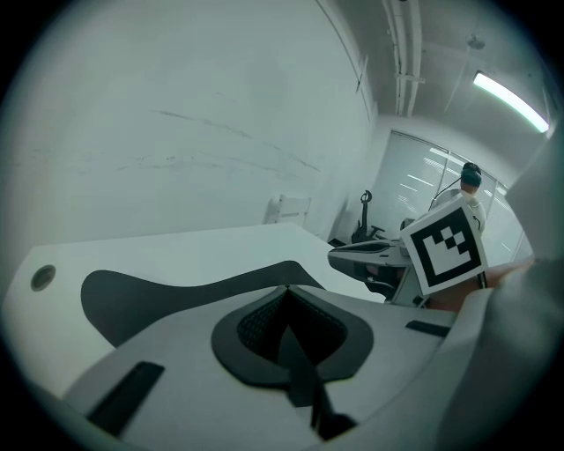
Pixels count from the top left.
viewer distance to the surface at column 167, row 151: 28.6 cm
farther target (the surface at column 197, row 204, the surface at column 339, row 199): the surface at column 339, row 199
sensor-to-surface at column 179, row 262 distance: 21.3 cm
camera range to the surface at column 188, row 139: 31.3 cm
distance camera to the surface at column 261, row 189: 62.7 cm
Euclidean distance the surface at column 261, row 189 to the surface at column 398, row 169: 233.5 cm
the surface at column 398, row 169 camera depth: 163.8 cm
